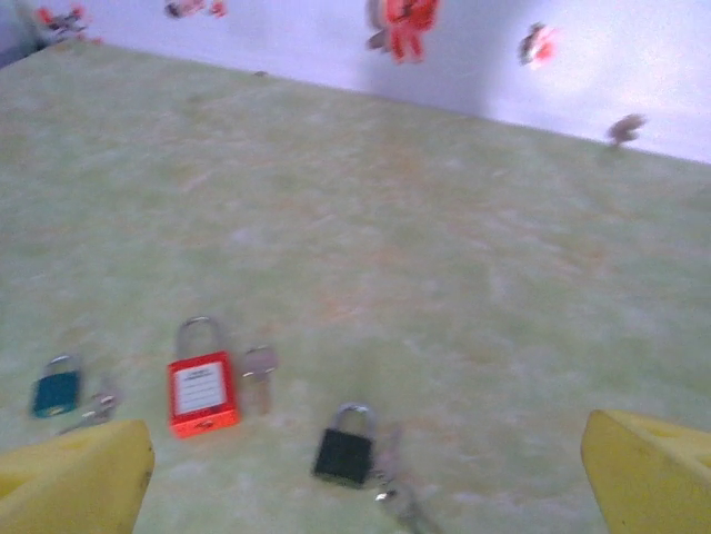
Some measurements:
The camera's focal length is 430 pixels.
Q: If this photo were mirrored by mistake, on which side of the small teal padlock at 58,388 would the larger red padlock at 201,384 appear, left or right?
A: left
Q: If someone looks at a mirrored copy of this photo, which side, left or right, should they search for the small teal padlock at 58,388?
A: right
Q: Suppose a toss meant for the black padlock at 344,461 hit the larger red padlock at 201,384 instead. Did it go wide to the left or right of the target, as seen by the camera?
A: left
